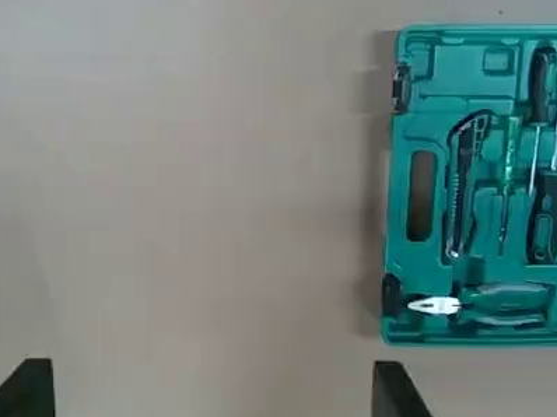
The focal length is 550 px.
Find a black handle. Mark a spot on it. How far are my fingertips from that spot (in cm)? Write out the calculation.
Where the fingertips would meet: at (217, 370), depth ≈ 15.6 cm
Black handle: at (546, 217), depth ≈ 58.7 cm
Ahead = object depth − fingertip depth = 58.7 − 15.6 = 43.1 cm
Right of the fingertips ≈ 33.5 cm
Down from the fingertips ≈ -2.5 cm
Distance = √(ahead² + right² + down²) = √(43.1² + 33.5² + (-2.5)²) = 54.6 cm
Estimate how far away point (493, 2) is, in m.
0.565
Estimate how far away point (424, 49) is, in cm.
56.0
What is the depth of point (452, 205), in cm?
58.9
